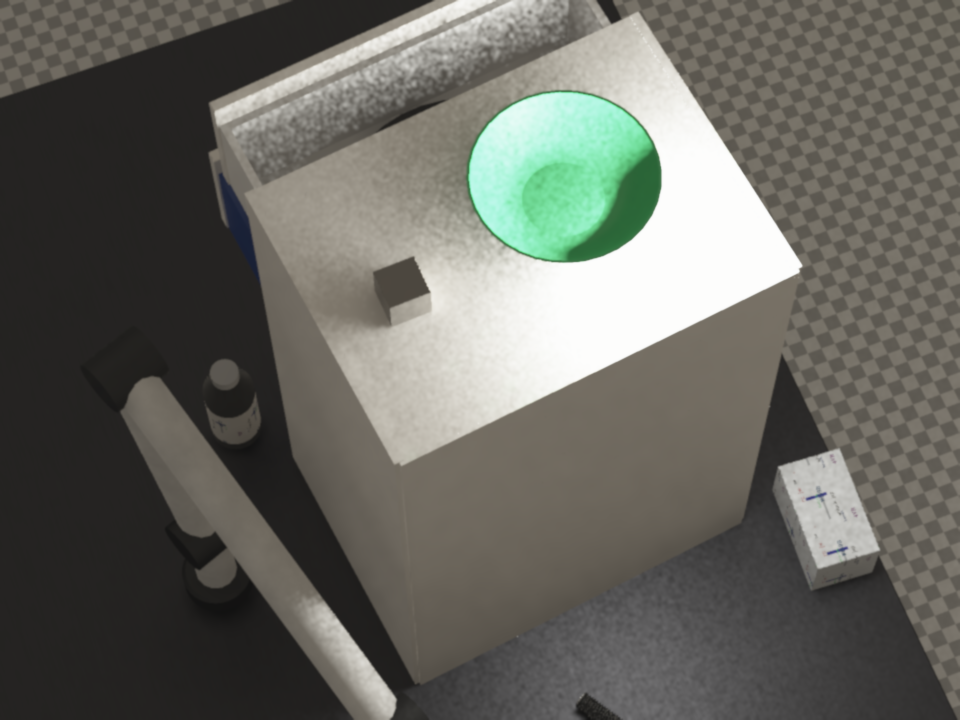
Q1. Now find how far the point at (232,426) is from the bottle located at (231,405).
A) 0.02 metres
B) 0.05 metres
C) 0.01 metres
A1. B) 0.05 metres

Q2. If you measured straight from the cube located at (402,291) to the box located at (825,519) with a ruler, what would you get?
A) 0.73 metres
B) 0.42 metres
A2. A) 0.73 metres

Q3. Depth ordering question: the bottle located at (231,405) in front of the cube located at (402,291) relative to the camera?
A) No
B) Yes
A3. A) No

